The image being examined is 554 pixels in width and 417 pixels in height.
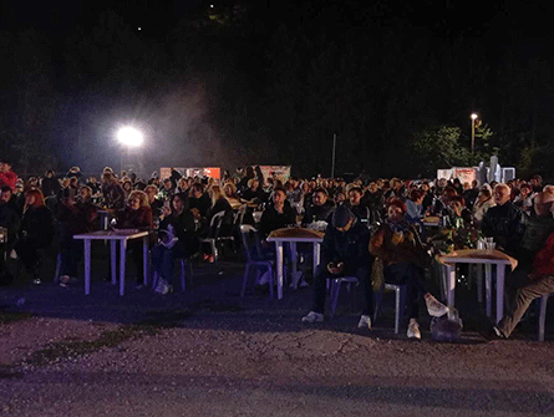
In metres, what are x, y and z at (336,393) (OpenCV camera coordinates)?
(0.43, 1.33, 6.29)

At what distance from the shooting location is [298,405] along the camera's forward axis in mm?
5992

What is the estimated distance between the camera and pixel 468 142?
46226mm

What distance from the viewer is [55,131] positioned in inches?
1681

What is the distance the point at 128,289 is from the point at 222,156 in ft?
110

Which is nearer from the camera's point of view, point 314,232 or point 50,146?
point 314,232

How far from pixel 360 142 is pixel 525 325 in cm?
3784

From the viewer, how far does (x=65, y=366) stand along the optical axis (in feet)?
23.9

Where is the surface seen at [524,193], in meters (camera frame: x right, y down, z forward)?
(4.47, -0.27, 15.46)

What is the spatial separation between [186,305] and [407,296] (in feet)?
9.75

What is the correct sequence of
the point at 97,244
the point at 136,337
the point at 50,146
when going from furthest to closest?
the point at 50,146 > the point at 97,244 > the point at 136,337

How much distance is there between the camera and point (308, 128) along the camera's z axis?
45.8 meters

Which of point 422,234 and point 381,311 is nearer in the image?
point 381,311

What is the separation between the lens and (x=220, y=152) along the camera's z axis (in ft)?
150

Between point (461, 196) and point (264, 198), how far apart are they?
14.1ft

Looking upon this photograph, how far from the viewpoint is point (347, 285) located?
35.8ft

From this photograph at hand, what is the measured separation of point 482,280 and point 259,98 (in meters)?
38.8

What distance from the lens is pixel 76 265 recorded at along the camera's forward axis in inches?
506

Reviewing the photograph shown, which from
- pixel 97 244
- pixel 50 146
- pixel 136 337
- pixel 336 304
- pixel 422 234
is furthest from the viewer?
pixel 50 146

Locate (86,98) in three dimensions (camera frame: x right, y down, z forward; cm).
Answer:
(-950, -548, 4352)

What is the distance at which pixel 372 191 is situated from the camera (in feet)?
61.7

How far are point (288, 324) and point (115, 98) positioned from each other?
118 feet
